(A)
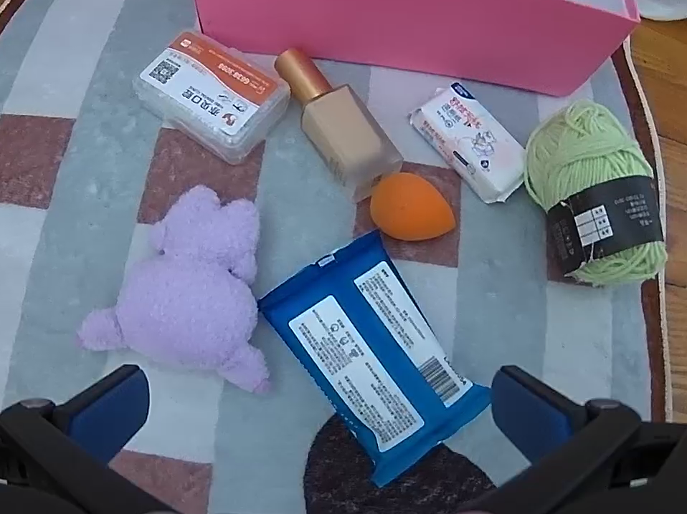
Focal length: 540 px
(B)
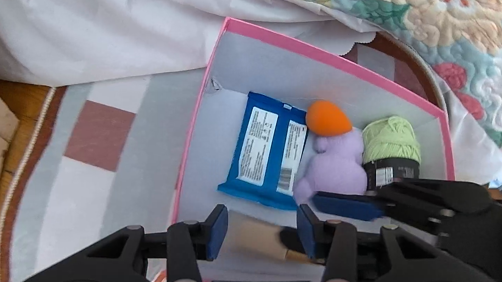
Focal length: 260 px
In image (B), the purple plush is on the right.
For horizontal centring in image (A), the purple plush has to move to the right.
